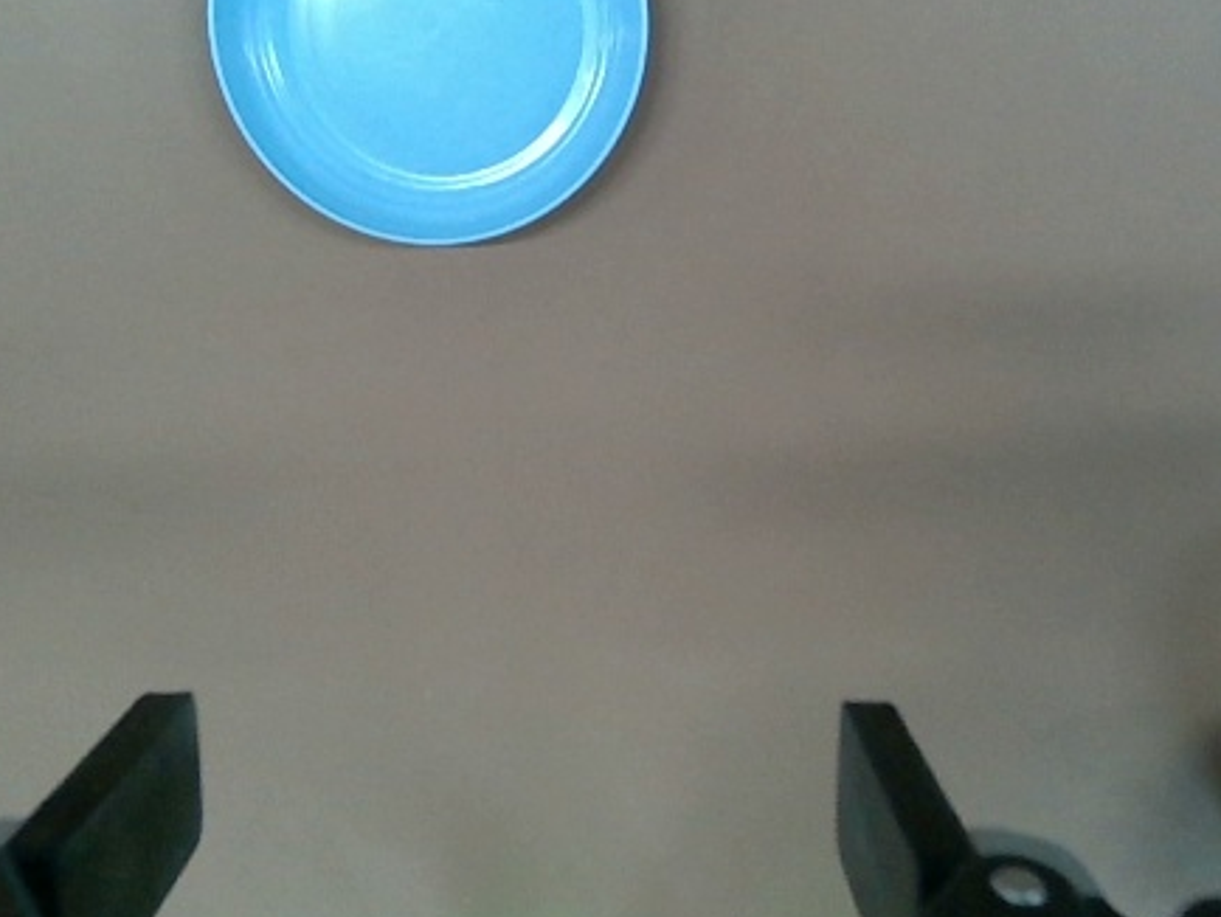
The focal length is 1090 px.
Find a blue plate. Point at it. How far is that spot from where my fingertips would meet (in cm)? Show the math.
Where the fingertips would meet: pixel (529, 727), depth ≈ 16.4 cm
Blue plate: pixel (429, 21), depth ≈ 50.3 cm
Ahead = object depth − fingertip depth = 50.3 − 16.4 = 33.9 cm
Right of the fingertips ≈ -6.9 cm
Down from the fingertips ≈ -20.3 cm
Straight-line distance = √(ahead² + right² + down²) = √(33.9² + (-6.9)² + (-20.3)²) = 40.1 cm
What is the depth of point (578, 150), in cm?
50.8
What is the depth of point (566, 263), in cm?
53.8
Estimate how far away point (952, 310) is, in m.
0.542
